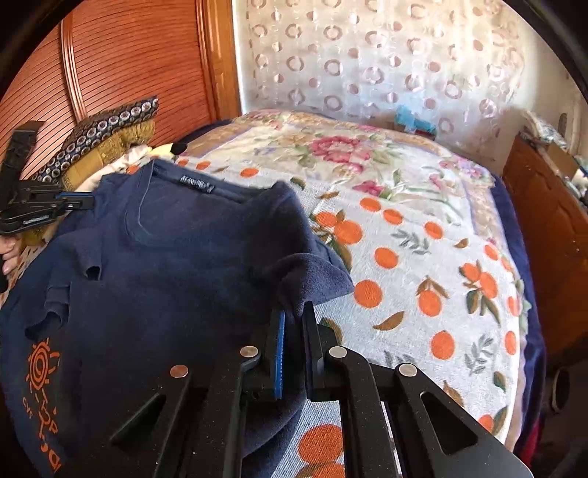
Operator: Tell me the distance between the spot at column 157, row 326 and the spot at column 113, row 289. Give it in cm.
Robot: 6.1 cm
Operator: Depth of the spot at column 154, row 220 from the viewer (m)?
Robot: 0.195 m
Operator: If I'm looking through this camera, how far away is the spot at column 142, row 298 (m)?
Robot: 0.135 m
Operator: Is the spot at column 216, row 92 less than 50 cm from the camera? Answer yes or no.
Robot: no
